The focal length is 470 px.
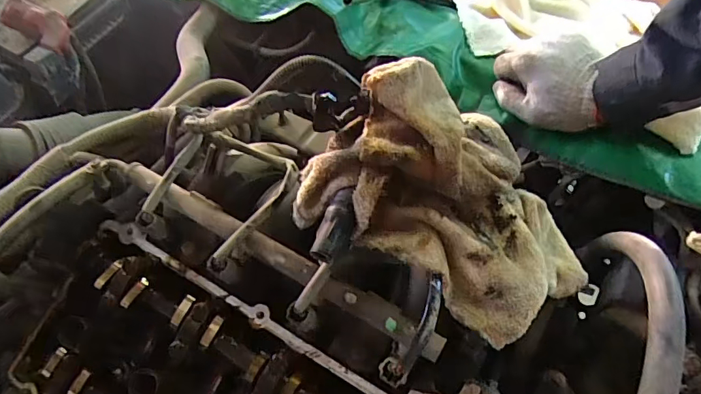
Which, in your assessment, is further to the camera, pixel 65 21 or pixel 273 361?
pixel 65 21

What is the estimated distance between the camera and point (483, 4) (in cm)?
64.2

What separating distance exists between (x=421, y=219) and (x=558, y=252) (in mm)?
127

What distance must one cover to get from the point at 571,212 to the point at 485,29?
264 mm

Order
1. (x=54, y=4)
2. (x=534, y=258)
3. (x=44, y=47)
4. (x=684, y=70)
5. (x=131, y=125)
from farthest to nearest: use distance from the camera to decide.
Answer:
(x=54, y=4) → (x=44, y=47) → (x=131, y=125) → (x=684, y=70) → (x=534, y=258)

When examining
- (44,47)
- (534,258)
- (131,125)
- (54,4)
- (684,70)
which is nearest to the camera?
(534,258)

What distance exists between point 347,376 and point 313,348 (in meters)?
0.037

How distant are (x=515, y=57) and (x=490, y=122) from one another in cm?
14.1

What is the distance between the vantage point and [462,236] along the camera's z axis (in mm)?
355

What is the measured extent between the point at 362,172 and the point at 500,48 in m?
0.350

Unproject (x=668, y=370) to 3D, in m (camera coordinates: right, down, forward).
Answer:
(0.229, 0.125, 0.334)

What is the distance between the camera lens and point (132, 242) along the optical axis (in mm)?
456

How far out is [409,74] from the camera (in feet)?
1.183

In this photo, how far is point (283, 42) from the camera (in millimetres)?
648

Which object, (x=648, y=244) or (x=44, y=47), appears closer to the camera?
(x=648, y=244)

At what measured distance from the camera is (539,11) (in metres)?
0.641

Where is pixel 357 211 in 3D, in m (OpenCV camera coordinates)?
(0.005, 0.011, 0.355)

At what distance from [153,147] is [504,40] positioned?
45.4 cm

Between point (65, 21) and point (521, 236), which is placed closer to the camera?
point (521, 236)

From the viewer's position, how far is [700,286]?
0.444 meters

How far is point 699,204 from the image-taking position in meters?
0.446

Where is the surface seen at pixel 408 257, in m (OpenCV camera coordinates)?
(0.044, 0.046, 0.354)

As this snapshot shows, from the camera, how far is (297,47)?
0.636 m
